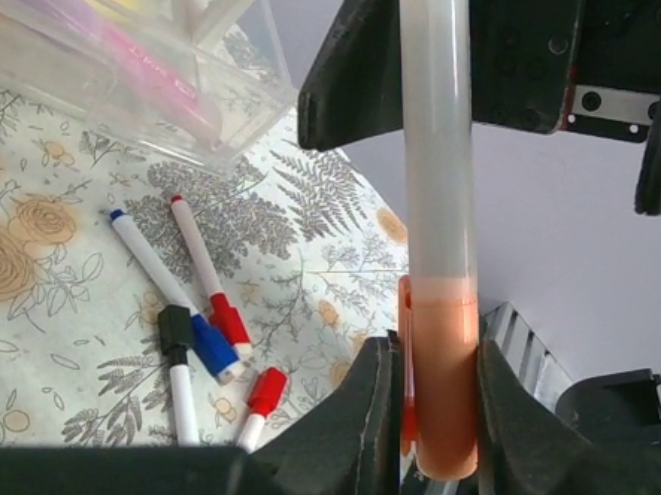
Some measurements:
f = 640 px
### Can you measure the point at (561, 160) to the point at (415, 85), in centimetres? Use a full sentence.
The 3D distance between the point at (561, 160) and the point at (415, 85) comes to 54.4 cm.

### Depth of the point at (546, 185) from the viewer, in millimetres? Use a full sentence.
Measured from the camera, the point at (546, 185) is 642 mm away.

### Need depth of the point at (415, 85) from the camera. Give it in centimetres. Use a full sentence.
Relative to the camera, the point at (415, 85) sits at a depth of 13.2 cm.

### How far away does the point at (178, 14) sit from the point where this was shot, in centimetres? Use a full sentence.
The range from the camera to the point at (178, 14) is 40.0 cm.

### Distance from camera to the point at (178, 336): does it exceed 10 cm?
Yes.

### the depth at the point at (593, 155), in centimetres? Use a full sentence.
The point at (593, 155) appears at a camera distance of 61.5 cm.

